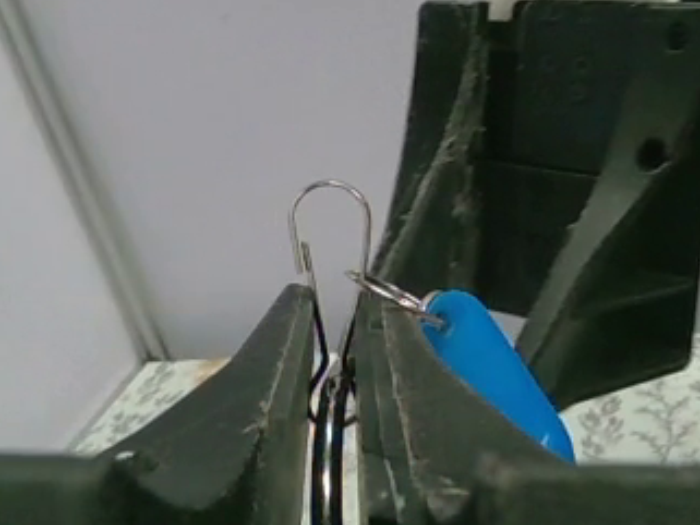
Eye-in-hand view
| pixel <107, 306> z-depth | 105 centimeters |
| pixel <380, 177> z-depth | 89 centimeters |
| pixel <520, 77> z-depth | 25 centimeters |
